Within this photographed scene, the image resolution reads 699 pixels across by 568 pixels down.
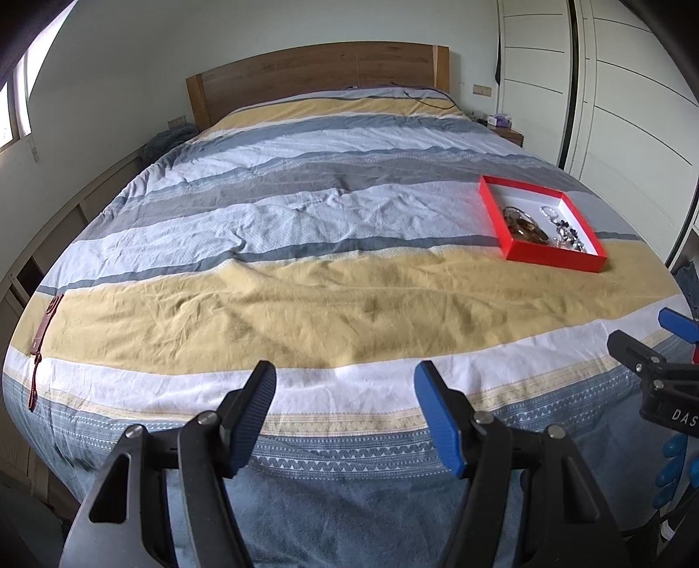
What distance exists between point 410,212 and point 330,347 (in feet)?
0.916

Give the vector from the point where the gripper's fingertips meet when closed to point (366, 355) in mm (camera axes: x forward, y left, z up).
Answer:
(114, -20, -23)

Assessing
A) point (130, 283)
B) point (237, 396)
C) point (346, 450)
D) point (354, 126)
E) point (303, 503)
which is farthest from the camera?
point (354, 126)

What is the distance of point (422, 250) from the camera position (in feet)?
1.156

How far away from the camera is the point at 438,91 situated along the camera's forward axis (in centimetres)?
127.9

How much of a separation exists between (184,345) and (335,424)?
0.196 m

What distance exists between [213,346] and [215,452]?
0.227 meters

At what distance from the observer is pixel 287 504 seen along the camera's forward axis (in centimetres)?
14.0

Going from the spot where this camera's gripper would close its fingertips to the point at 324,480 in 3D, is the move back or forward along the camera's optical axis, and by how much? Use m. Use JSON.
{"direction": "forward", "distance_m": 0.033}

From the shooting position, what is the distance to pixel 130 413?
0.202 metres

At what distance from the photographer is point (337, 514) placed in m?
0.138

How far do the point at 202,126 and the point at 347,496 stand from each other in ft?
7.183

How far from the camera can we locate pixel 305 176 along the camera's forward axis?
1.781 feet

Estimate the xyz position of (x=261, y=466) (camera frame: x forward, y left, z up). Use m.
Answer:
(0.168, 0.064, -0.132)

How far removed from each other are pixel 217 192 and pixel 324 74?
1.471 meters

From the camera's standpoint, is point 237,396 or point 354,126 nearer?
point 237,396

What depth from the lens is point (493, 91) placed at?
144.4 centimetres

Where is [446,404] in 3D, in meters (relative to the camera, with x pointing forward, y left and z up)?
(0.083, -0.035, -0.038)

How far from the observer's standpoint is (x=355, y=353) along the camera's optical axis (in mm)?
247

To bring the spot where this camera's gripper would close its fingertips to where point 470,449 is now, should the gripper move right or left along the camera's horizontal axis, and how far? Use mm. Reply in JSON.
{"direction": "right", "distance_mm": 37}

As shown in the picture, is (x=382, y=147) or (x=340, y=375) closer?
(x=340, y=375)

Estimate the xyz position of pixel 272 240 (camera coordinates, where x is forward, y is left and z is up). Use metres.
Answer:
(0.392, 0.110, 0.082)

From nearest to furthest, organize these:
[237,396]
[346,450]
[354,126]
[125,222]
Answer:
[237,396] < [346,450] < [125,222] < [354,126]

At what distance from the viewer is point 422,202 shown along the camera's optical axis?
17.47 inches

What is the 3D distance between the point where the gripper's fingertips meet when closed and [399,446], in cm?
10.6

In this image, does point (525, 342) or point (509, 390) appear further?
point (525, 342)

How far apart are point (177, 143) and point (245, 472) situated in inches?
78.73
